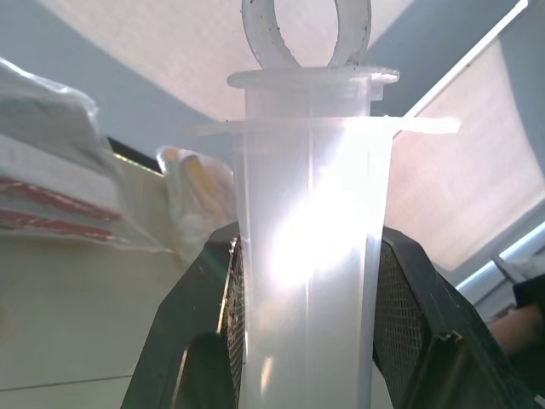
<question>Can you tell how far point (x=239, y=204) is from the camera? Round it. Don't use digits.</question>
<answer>eight centimetres</answer>
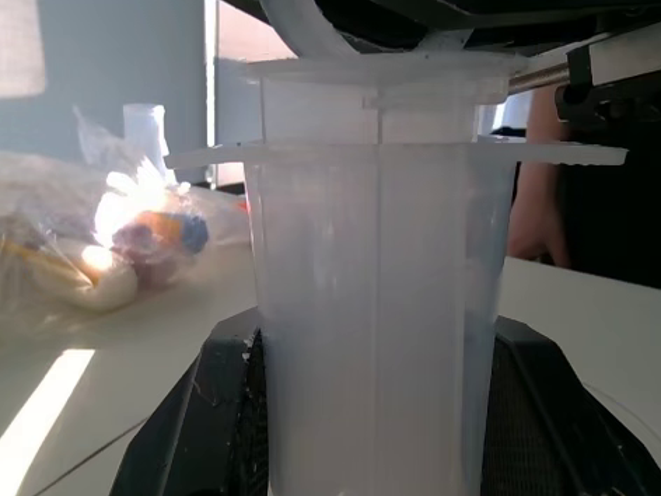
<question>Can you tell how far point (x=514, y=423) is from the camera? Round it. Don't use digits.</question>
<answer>seven centimetres</answer>
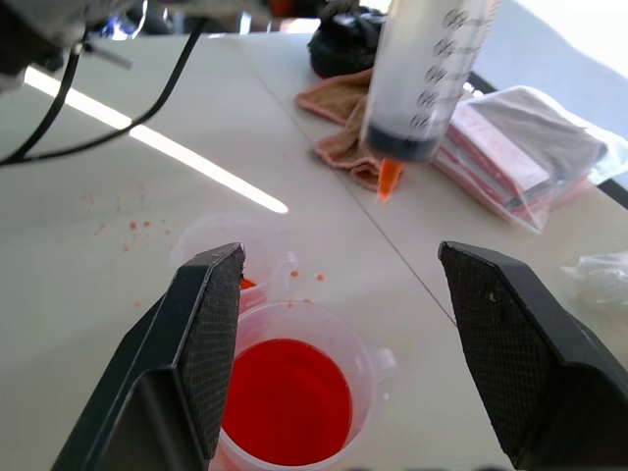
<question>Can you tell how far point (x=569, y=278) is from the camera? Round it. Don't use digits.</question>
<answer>forty-four centimetres</answer>
